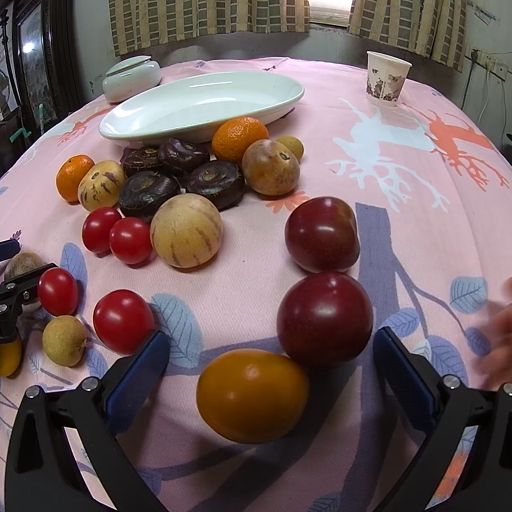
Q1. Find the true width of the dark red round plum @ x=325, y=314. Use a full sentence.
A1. To grasp the dark red round plum @ x=325, y=314, the gripper must open about 0.038 m.

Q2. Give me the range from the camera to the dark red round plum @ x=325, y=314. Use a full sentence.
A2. The image puts the dark red round plum @ x=325, y=314 at a depth of 0.084 m.

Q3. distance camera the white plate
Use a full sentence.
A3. Along the camera's viewing axis, the white plate is 0.276 m out.

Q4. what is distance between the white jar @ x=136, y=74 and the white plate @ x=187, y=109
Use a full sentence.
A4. Measured point to point, the white jar @ x=136, y=74 and the white plate @ x=187, y=109 are 0.247 m apart.

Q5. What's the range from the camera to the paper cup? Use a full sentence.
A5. From the lens, the paper cup is about 0.250 m away.

